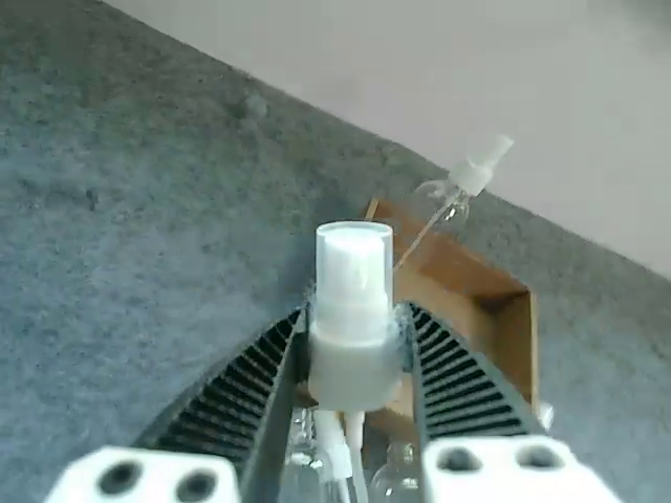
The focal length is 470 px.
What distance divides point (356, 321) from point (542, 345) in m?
0.37

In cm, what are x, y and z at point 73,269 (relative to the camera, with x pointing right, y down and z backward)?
(-15.1, 1.1, -27.5)

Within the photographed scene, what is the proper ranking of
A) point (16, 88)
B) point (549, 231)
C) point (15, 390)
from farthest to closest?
point (549, 231) → point (16, 88) → point (15, 390)

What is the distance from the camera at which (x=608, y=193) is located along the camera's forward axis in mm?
510

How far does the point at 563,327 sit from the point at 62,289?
425 mm

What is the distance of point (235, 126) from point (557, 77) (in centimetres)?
28.7

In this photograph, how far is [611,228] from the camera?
546mm

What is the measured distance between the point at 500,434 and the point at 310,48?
1.293 feet

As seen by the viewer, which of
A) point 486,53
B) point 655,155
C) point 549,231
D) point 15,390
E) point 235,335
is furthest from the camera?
point 549,231

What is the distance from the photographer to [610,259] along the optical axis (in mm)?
591

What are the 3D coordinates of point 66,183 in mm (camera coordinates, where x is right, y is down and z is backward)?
(-172, -43, -305)

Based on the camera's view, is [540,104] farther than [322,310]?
Yes

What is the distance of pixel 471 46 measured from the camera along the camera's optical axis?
407 millimetres

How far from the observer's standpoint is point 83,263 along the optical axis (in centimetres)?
28.0

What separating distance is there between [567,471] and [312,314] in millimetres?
70

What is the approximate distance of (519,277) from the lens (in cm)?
47.8

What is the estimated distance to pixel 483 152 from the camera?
28.3cm

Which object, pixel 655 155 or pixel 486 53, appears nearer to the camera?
pixel 486 53

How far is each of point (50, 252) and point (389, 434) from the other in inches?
8.93

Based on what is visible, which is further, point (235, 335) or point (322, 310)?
point (235, 335)

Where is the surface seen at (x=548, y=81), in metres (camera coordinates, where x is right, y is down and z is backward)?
(0.191, -0.151, -0.424)

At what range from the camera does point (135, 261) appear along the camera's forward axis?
0.970 feet

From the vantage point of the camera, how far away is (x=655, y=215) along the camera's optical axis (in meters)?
0.53
